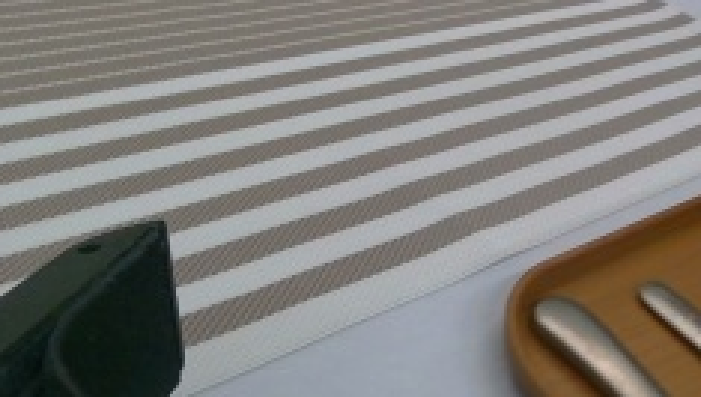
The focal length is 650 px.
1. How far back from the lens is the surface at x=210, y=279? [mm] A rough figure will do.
203 millimeters.
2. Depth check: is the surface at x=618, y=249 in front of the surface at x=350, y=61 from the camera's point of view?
Yes.
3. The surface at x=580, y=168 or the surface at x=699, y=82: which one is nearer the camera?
The surface at x=580, y=168.
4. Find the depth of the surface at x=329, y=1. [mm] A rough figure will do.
365 millimeters.
